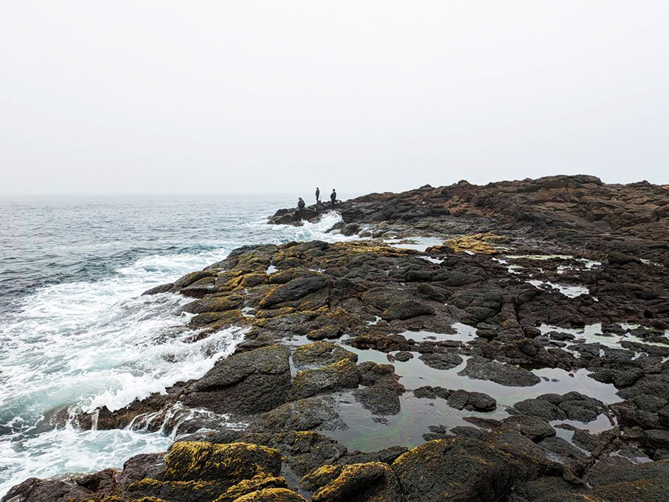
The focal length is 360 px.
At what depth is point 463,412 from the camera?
929 cm

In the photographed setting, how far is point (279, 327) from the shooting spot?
49.2 ft

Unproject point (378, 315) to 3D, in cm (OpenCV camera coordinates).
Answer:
(193, 290, 1628)

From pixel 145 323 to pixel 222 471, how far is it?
12200 mm

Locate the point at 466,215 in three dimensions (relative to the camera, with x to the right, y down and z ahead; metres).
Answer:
(16.81, -4.56, 47.51)

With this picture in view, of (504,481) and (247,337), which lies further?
(247,337)

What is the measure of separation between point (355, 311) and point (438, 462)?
399 inches

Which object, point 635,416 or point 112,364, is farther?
point 112,364

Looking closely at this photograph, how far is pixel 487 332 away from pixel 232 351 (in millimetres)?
9713

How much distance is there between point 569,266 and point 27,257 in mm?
46434

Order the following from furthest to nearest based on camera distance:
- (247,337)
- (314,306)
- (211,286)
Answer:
(211,286) → (314,306) → (247,337)

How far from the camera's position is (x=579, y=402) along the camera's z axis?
31.5ft

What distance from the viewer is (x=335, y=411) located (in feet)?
30.5

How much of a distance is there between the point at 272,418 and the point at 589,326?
44.1 ft

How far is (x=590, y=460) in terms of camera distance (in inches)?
296

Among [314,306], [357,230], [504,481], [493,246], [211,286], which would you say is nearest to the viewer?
[504,481]

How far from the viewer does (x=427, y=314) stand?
53.3 feet

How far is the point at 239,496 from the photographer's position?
584 cm

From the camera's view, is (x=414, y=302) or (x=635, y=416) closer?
(x=635, y=416)

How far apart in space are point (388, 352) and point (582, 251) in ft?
78.2

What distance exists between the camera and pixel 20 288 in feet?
76.6

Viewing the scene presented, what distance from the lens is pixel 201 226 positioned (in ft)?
217

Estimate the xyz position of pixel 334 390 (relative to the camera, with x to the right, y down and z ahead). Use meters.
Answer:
(-0.04, 4.01, 10.37)
